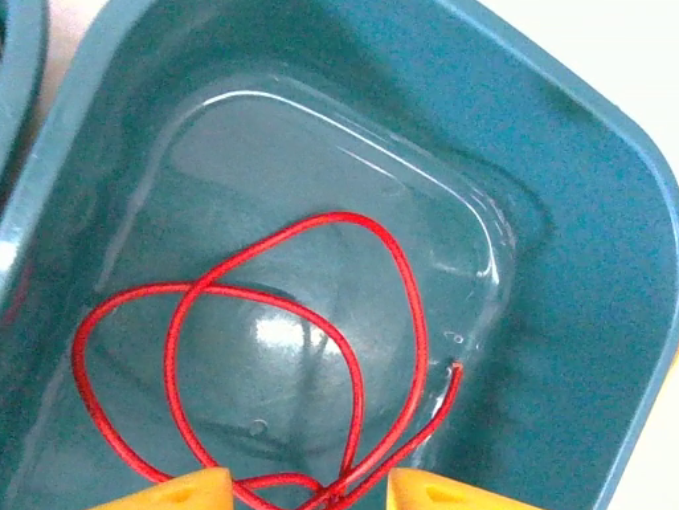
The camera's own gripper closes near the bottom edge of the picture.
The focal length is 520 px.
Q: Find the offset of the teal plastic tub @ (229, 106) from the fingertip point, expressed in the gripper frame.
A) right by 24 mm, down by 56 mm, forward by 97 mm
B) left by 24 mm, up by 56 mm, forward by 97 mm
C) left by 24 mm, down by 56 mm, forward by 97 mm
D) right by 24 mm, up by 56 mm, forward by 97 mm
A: B)
